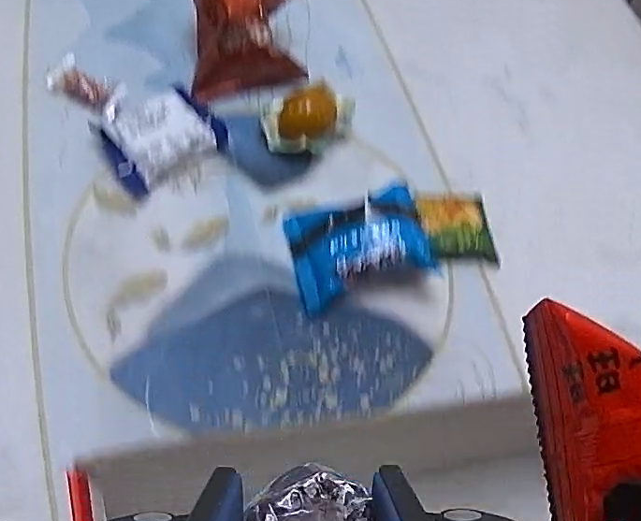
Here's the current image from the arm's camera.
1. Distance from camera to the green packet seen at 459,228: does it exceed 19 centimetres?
Yes.
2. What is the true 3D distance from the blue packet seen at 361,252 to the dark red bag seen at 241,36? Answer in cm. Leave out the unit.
18.4
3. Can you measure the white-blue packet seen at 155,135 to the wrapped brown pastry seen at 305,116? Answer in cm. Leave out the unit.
10.3
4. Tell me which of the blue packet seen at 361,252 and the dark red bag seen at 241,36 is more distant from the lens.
dark red bag
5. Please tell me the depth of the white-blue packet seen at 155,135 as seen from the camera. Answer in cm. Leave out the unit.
45.7
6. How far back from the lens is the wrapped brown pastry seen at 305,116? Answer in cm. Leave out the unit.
47.9
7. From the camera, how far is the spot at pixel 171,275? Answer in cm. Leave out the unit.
42.6
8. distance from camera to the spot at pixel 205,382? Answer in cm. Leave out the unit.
39.5
